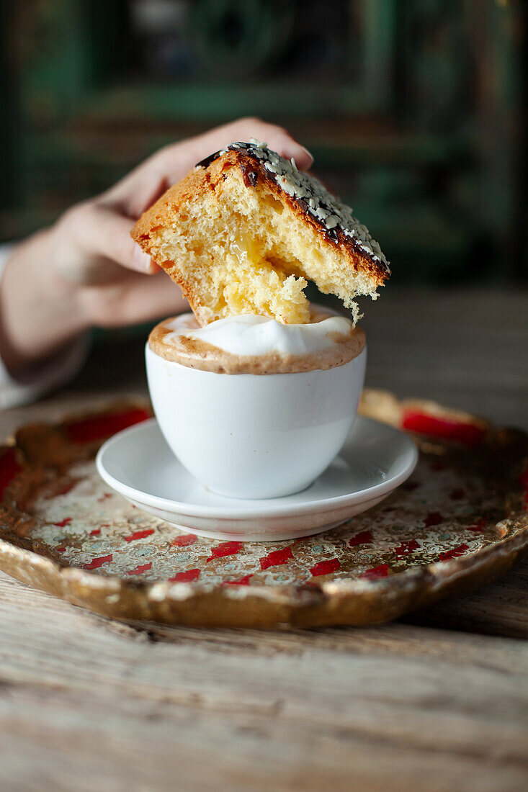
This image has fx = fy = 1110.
**Question:** Determine the length of the slice of cake.
(A) 10.9 cm (B) 22.7 cm
**Answer:** (A) 10.9 cm

**Question:** Along whichever side is longest, how long is the cappuccino?
(A) 4.3 cm (B) 18.9 cm (C) 39.5 cm (D) 9.0 cm
**Answer:** (D) 9.0 cm

**Question:** What's the physical length of the milk foam?
(A) 4.9 cm (B) 7.5 cm (C) 11.5 cm
**Answer:** (B) 7.5 cm

